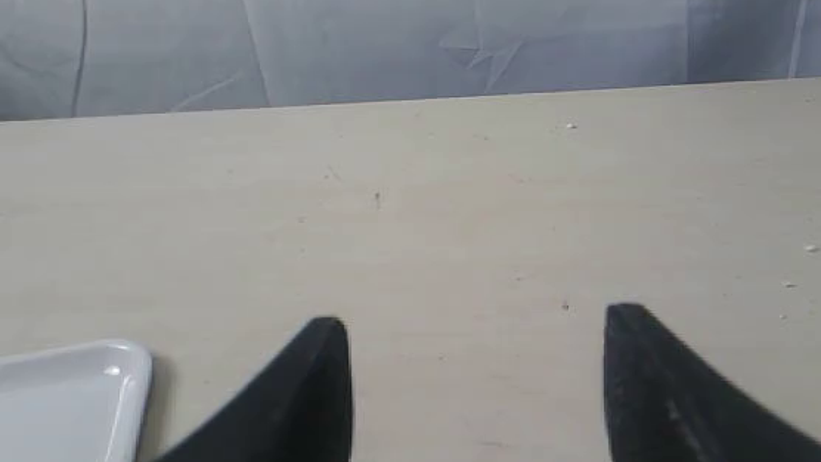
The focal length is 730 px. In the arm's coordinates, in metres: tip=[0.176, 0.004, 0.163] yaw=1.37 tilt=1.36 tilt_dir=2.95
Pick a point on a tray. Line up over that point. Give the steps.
Tray: pixel (59, 422)
Where the gripper would land: below the image
Gap right in the image ≈ -0.206 m
Gap up in the image ≈ 0.154 m
Image right, in the arm's axes = (cos(yaw), sin(yaw)) = (cos(1.37), sin(1.37)) = (0.199, 0.980)
Image up, in the arm's axes = (-sin(yaw), cos(yaw)) = (-0.980, 0.199)
Move = gap right × image right + gap up × image up = -0.206 × (0.199, 0.980) + 0.154 × (-0.980, 0.199) = (-0.192, -0.171) m
New position = tip + move = (0.176, 0.004) + (-0.192, -0.171) = (-0.016, -0.167) m
Length of the move = √((-0.192)² + (-0.171)²) = 0.257 m
Lined up already (within 0.02 m)? 0.257 ≥ 0.02, so no
